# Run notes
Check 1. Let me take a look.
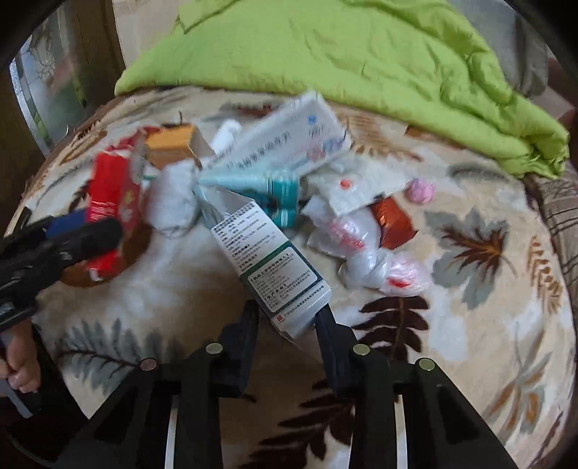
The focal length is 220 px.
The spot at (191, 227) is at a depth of 18.7 centimetres.
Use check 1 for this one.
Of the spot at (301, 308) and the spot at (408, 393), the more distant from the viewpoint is the spot at (301, 308).
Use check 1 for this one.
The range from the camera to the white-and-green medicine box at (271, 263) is 11.9 centimetres.
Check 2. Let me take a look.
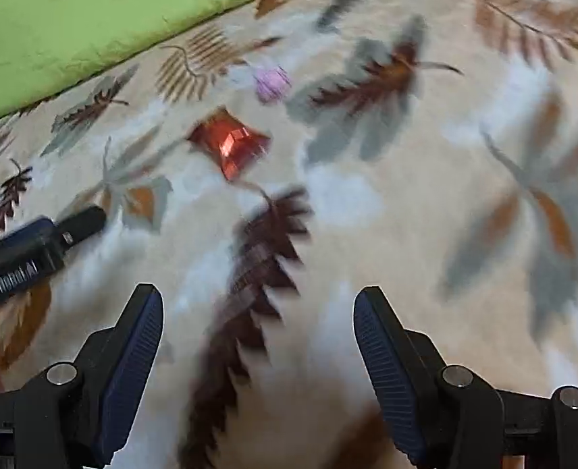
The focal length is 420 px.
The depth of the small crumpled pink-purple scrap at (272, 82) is 37.0 centimetres.
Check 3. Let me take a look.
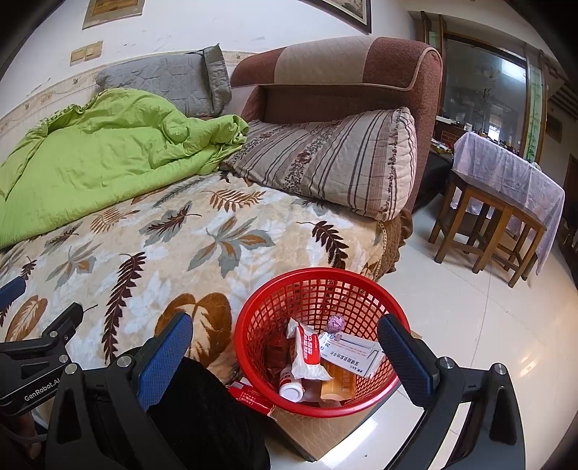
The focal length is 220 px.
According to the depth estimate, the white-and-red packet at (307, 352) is 28.3 centimetres from the camera.
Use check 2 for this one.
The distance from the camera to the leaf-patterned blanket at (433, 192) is 25.1 centimetres.
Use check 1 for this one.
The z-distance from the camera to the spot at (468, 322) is 13.4 centimetres.
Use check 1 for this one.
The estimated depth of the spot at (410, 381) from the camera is 6.2 centimetres.
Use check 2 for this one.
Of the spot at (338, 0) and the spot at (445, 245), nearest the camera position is the spot at (445, 245).
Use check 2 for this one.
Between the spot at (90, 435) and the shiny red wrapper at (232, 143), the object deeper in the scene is the shiny red wrapper at (232, 143).
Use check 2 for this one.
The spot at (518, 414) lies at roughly 7.4 centimetres from the camera.
